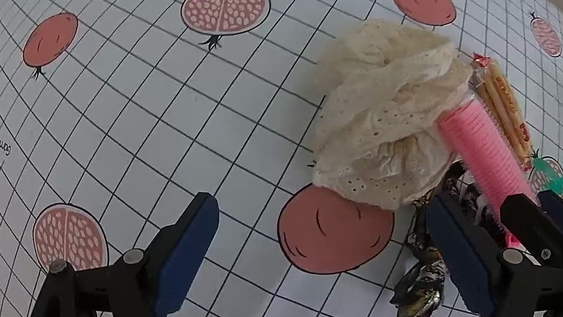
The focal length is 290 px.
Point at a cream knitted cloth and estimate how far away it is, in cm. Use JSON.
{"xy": [387, 79], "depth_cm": 12.9}
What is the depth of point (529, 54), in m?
0.268
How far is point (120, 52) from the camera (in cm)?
18.2
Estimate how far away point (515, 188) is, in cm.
12.9
